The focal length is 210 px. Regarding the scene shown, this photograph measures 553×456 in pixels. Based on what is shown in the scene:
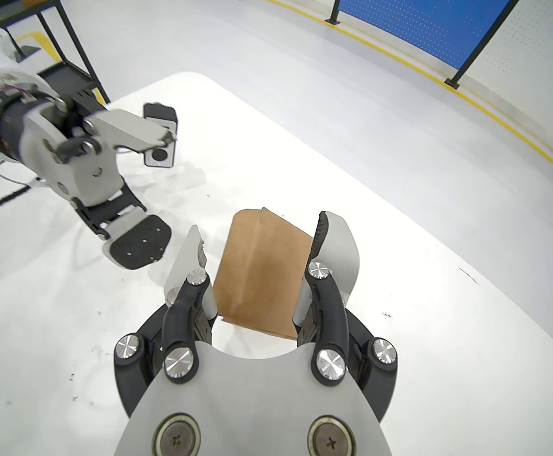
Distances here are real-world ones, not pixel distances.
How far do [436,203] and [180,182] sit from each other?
137.2cm

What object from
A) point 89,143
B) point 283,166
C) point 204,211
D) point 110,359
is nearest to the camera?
point 89,143

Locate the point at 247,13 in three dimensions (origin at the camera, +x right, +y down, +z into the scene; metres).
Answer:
(-0.126, -2.076, 1.897)

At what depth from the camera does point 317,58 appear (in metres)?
1.621

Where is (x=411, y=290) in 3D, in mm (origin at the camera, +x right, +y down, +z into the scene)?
(194, 86, 258)

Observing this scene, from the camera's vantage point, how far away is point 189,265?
0.099m

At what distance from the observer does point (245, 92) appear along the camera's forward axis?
1.356 metres

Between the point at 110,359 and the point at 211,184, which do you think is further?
the point at 211,184

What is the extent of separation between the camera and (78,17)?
67.96 inches

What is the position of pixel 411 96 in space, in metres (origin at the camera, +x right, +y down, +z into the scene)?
(1.180, -1.007, 1.513)

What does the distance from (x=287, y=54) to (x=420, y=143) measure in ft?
4.015

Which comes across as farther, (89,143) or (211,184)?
(211,184)

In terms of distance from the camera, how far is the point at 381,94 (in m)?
1.483

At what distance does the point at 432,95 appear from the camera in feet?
5.118

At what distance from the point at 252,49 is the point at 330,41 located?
765 millimetres

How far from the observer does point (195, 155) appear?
1.075ft

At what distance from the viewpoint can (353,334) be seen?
72mm

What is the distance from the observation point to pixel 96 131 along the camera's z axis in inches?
4.91

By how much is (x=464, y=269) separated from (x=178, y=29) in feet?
7.949

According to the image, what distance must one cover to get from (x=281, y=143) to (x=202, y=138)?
0.428 ft

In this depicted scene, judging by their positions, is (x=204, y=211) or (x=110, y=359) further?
(x=204, y=211)

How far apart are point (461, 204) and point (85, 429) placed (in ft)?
5.457

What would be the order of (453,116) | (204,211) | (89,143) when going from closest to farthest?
(89,143) → (204,211) → (453,116)
